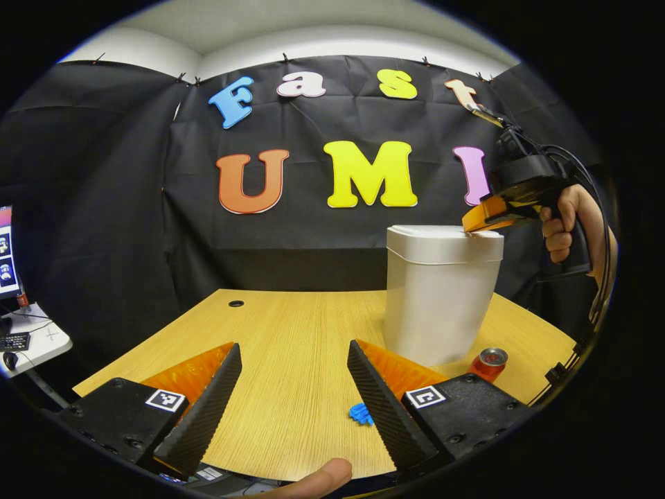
Query: What is the depth value of the spot at (320, 344)? Reply in plain English.
Result: I'd estimate 42.1 centimetres.
Query: Taking 200 centimetres as the threshold, is the spot at (306, 299) beyond it from the camera?
Result: Nope.
Query: The spot at (205, 203) or the spot at (190, 354), which one's closer? Reply in plain English.
Result: The spot at (190, 354) is closer to the camera.
Query: what is distance of the spot at (282, 99) to the camera
Reply in plain English.
Result: The depth is 74.1 centimetres.
